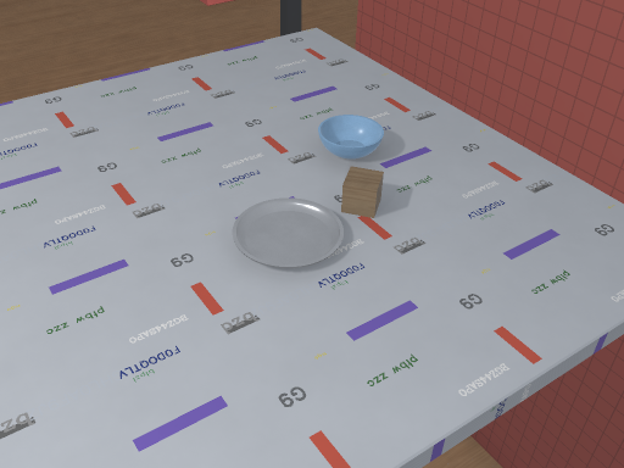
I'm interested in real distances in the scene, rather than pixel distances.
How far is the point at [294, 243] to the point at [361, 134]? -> 256mm.
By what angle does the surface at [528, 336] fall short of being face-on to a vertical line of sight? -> 0 degrees.
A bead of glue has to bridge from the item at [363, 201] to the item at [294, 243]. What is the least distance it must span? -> 19mm.
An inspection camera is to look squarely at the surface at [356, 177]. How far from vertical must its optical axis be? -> 0 degrees.
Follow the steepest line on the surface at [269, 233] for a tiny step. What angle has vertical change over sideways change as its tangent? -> 0 degrees.
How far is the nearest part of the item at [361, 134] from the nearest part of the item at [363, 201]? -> 59mm.
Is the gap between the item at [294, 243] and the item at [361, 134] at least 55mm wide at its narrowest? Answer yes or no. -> Yes.
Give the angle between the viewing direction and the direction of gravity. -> 51 degrees.
